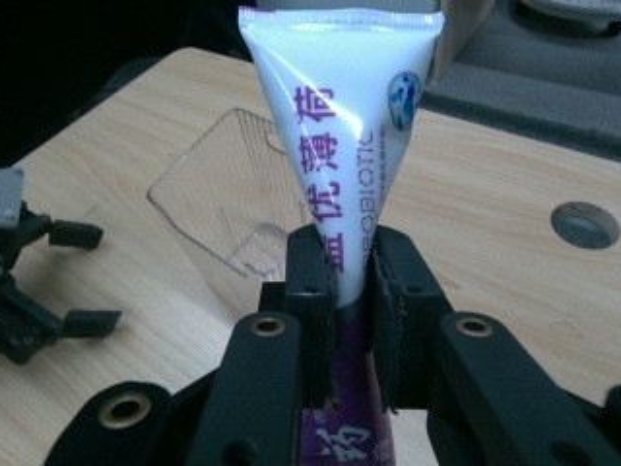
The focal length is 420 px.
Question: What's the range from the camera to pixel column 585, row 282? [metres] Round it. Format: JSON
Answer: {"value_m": 0.31}

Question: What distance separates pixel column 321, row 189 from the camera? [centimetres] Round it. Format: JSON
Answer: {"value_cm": 8}

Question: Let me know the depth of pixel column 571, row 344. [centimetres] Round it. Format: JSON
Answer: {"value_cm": 28}

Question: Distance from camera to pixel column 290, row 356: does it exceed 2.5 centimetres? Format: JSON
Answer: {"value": true}

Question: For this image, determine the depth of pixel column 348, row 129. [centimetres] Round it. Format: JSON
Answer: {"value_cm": 8}

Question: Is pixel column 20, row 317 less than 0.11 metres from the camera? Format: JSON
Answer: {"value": false}

